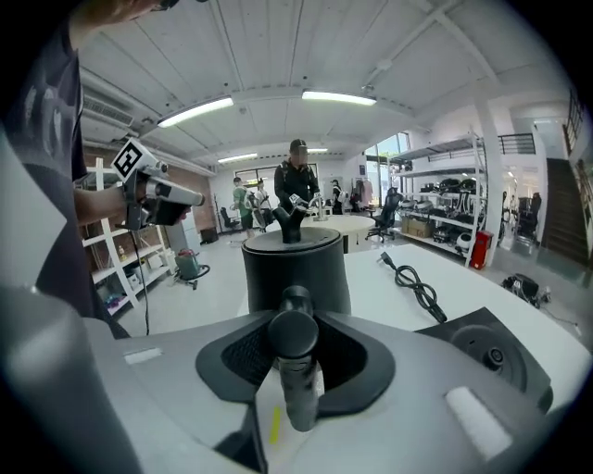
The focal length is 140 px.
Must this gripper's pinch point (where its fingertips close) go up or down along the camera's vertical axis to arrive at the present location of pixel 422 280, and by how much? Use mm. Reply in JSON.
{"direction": "down", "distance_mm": 38}

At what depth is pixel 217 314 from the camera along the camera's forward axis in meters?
1.323

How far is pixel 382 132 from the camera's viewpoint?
2976mm

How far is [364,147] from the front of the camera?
3933 mm

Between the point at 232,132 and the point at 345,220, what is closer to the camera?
the point at 345,220

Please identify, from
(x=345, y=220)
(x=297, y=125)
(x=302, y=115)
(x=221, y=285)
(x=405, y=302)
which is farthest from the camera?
(x=297, y=125)

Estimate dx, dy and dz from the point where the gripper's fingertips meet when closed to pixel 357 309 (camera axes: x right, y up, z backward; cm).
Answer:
(11.6, -6.9, -12.2)

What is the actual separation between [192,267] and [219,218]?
12.590ft

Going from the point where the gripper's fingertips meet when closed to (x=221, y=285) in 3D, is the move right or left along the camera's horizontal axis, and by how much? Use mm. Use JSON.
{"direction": "left", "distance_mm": 1087}

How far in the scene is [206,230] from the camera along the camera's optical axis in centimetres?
426.3

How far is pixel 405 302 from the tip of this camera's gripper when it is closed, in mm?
247

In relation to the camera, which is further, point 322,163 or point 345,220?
point 322,163

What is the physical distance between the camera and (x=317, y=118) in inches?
103.58

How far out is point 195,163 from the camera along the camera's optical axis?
3.776 metres

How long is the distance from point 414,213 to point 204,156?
552.8 centimetres

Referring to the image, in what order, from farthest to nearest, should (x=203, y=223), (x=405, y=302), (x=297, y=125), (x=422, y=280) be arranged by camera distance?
(x=203, y=223), (x=297, y=125), (x=422, y=280), (x=405, y=302)

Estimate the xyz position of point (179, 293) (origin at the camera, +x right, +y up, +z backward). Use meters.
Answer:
(-1.739, -0.755, -1.665)

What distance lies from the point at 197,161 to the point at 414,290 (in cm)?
561.1

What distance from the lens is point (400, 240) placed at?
8.784 feet

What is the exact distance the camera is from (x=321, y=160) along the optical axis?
16.388 ft

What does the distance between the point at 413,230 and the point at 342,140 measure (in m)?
3.236

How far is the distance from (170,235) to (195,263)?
5.011 feet

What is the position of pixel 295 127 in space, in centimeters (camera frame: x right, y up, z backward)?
(-3.7, 290.5, -297.5)

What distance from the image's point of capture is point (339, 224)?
1.079 metres

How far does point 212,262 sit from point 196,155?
125.20 inches

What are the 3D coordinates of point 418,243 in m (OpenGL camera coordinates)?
(2.494, -0.017, -2.358)

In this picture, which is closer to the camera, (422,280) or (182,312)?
(422,280)
